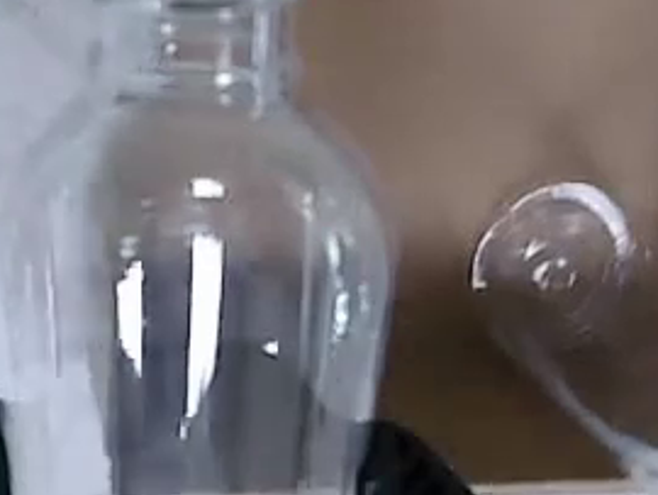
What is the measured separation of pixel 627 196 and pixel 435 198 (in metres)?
0.05

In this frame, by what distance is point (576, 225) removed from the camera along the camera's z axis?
262 mm

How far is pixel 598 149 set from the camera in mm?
261

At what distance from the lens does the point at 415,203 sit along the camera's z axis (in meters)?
0.25

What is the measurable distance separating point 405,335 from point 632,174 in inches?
2.48

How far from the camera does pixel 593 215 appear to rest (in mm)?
262

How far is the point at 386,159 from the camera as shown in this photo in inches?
9.72

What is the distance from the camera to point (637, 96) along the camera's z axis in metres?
0.26

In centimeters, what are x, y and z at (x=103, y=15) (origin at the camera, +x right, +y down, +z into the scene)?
(-4.4, -4.5, 21.4)

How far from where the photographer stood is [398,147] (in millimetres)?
247

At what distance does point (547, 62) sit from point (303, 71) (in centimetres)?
5.5

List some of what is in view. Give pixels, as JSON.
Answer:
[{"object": "open-necked bottle", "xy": [193, 242]}]

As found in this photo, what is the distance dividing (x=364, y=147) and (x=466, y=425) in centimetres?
6.6

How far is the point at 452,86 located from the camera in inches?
9.68

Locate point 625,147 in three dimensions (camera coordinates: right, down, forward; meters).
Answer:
(0.066, -0.022, 0.262)
